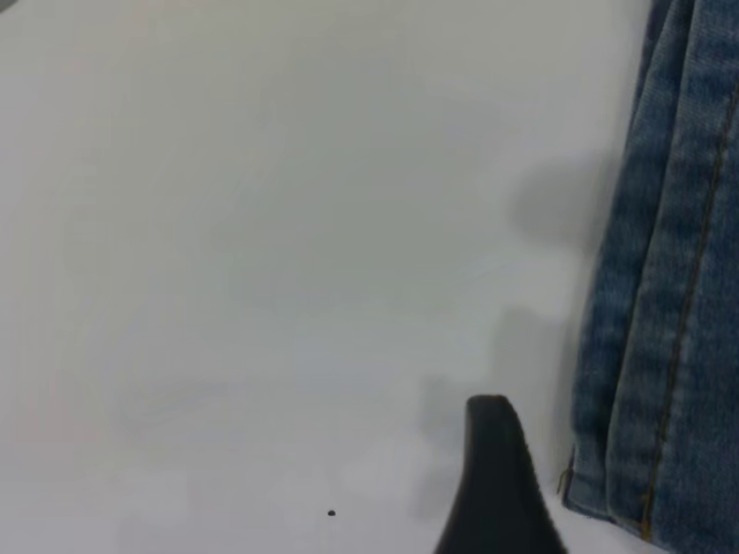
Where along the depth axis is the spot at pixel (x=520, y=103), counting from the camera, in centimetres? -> 21.6 centimetres.
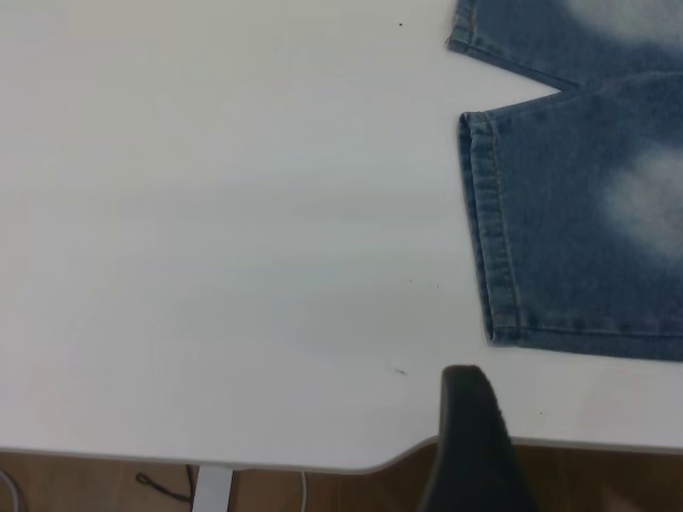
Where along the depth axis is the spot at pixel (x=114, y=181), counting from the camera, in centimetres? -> 47.5 centimetres.
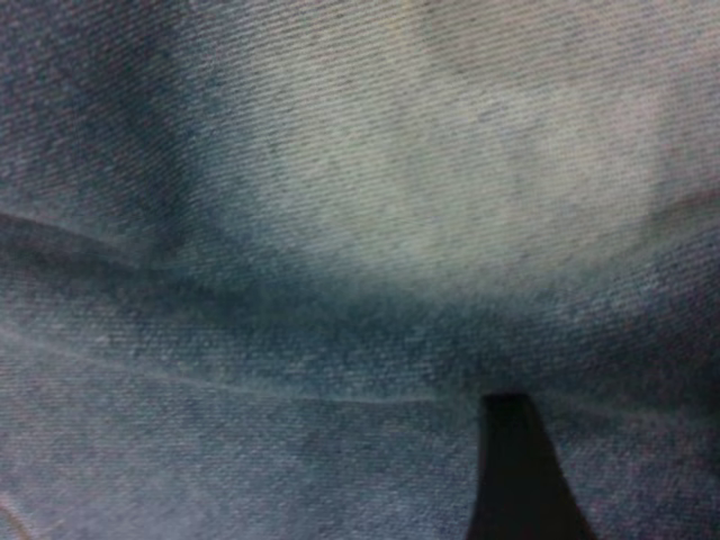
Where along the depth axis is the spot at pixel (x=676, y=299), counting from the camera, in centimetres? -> 11.2 centimetres.
